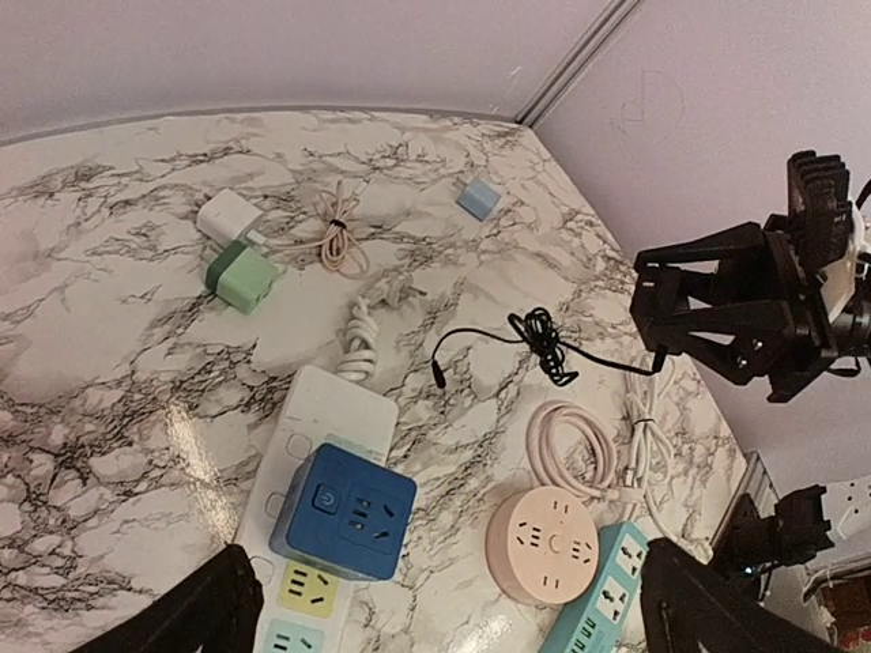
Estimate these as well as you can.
Question: Scanning this photo from bottom to top, which of the power button at pixel (324, 502) or the white power strip at pixel (306, 601) do you reach last?
Answer: the power button

Question: Is the statement 'the power button at pixel (324, 502) is to the right of the gripper, as the camera sees it' false or true?
Answer: false

Question: Sweeping left in the camera image, does the gripper travel toward or away from the power button at pixel (324, 502)?
Answer: toward

